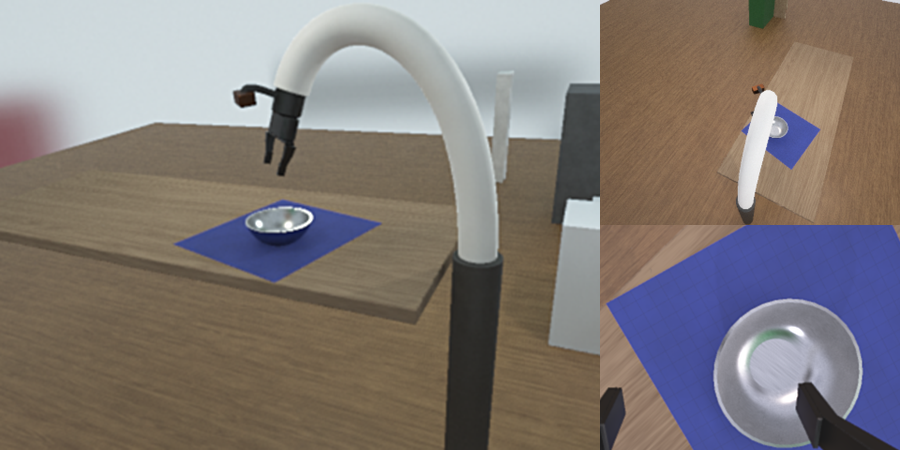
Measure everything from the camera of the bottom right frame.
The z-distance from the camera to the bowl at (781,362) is 13 in.
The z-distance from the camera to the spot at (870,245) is 13 in.
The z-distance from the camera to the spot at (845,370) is 12 in.
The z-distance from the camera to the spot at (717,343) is 12 in.
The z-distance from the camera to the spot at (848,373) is 12 in.
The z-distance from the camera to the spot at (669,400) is 12 in.
